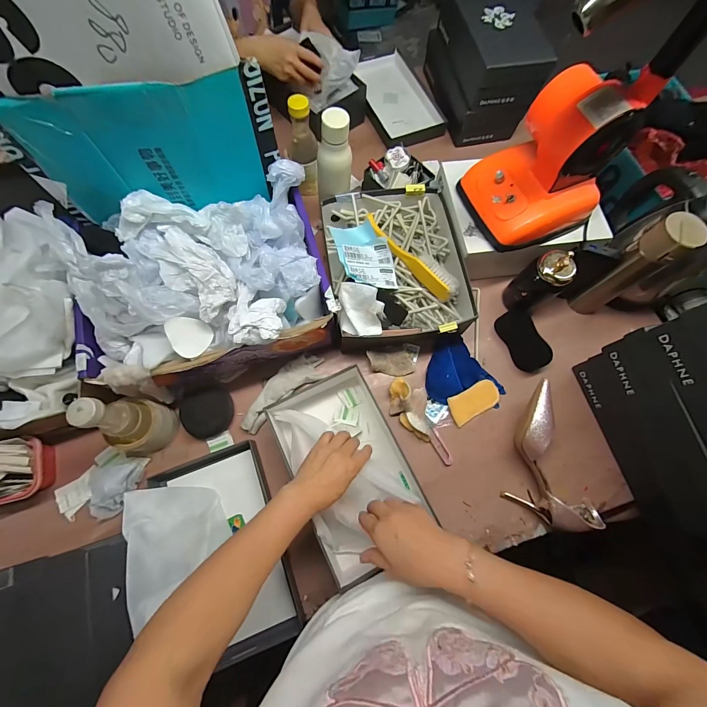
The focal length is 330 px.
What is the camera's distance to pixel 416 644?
0.937 ft

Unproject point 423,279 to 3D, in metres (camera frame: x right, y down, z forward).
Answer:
(0.138, -0.146, 0.650)

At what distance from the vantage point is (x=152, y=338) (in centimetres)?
52.9

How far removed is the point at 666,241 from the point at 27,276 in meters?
0.965

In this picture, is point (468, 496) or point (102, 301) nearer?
point (102, 301)

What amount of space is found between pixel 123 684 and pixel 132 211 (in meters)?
0.569

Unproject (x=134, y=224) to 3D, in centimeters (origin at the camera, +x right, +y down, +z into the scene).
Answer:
(-35.1, -20.8, 52.9)

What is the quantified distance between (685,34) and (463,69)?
0.462 meters

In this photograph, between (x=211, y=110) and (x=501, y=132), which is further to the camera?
(x=501, y=132)

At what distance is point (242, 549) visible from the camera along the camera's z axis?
0.350 m

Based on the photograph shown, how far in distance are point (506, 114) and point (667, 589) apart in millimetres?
1283

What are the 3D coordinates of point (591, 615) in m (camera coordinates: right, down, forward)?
(0.224, 0.246, 0.310)

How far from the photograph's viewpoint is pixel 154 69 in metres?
0.404

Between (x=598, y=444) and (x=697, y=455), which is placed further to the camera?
(x=598, y=444)

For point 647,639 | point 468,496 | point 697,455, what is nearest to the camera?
point 647,639

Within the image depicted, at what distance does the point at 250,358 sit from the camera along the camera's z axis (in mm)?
580

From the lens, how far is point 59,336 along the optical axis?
0.522m

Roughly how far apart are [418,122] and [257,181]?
0.512m

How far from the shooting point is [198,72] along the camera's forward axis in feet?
1.361

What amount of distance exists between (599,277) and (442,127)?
1.757 feet

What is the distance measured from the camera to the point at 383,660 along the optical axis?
0.896 ft

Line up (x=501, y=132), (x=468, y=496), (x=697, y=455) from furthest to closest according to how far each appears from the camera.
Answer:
(x=501, y=132)
(x=468, y=496)
(x=697, y=455)

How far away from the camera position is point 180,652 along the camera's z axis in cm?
27.2
